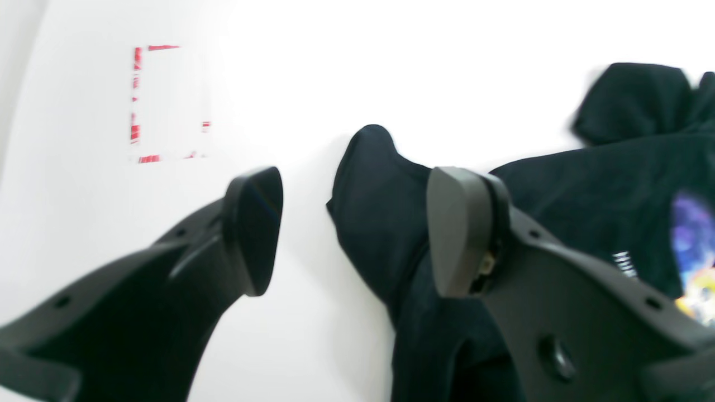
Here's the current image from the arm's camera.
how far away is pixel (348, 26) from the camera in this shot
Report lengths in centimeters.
37.0

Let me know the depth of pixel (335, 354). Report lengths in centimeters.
26.4

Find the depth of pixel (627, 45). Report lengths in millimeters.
357

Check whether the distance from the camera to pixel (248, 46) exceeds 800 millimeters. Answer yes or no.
no

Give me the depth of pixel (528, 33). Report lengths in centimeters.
36.4

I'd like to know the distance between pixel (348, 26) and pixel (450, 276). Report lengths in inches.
14.6

